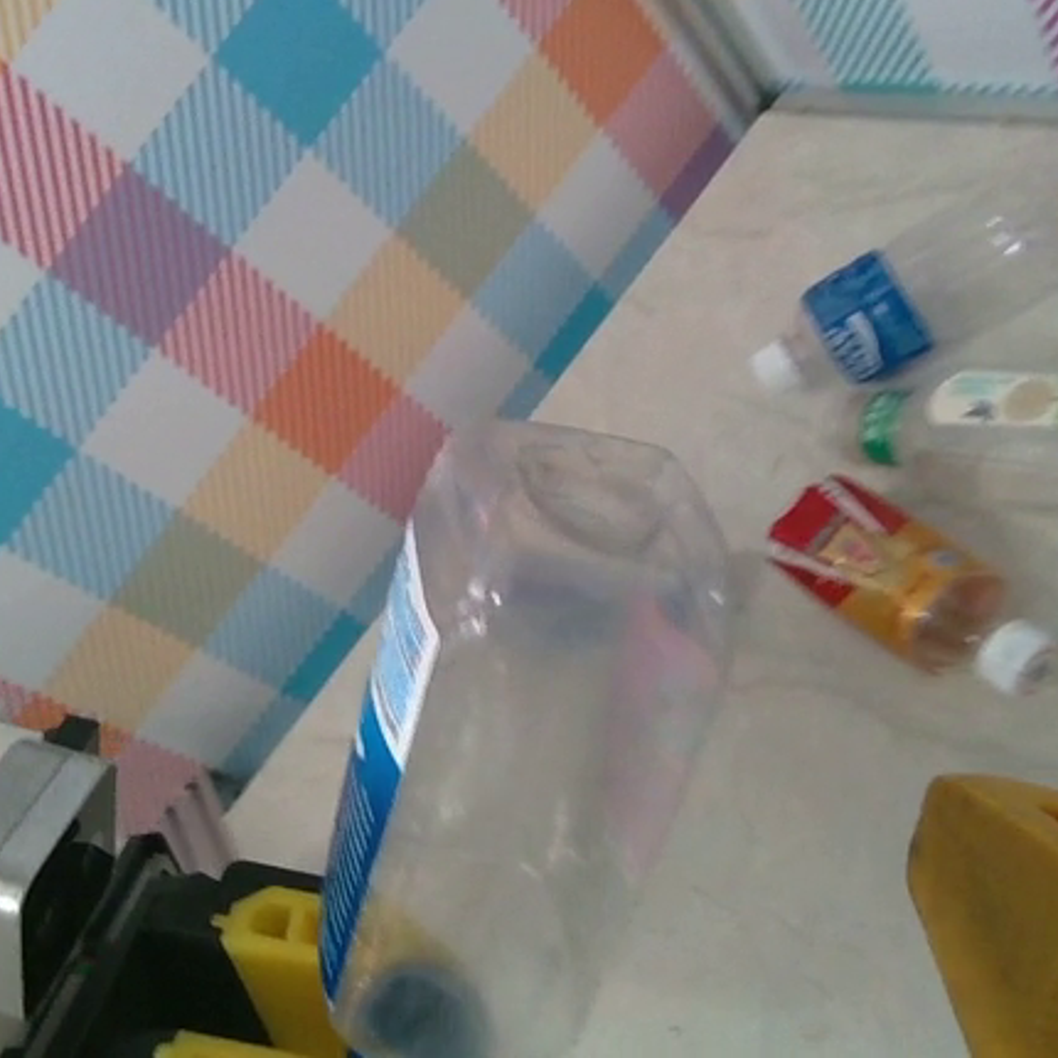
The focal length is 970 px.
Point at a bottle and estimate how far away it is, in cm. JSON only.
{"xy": [886, 572], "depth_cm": 43.2}
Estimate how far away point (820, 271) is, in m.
0.632
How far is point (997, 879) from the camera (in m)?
0.081
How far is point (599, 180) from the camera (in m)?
0.785
